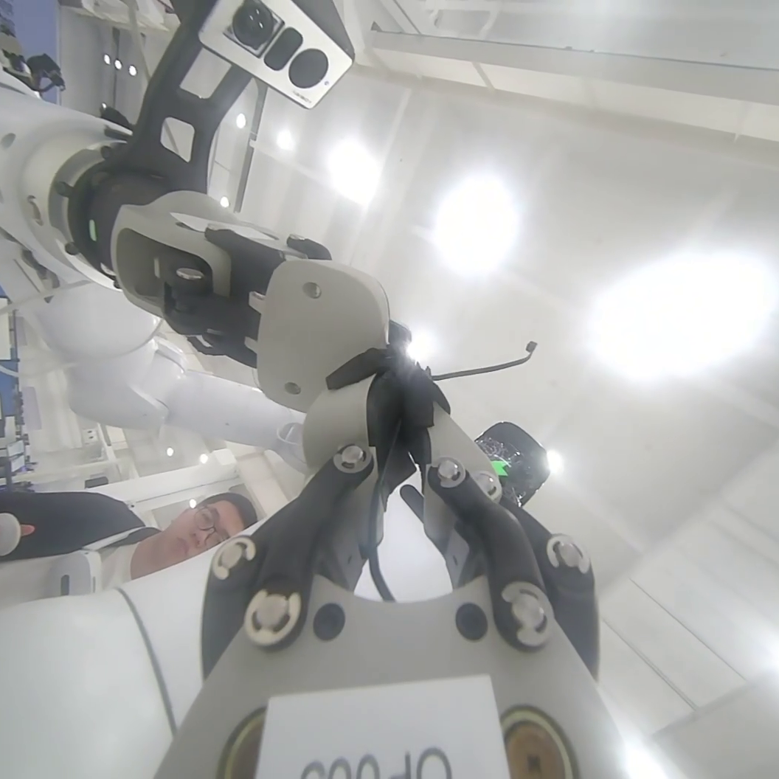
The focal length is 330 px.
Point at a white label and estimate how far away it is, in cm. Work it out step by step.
Location: (441, 729)
Opposite edges: (265, 727), (499, 727)
Size in pixels = 499 - 265 = 234 px
Actual size: about 3.4 cm
Distance from the camera = focal length * actual size / size in pixels = 330 * 3.4 / 234 = 4.8 cm
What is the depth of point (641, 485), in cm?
442.0
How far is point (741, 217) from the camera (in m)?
3.67
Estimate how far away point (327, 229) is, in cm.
534.7
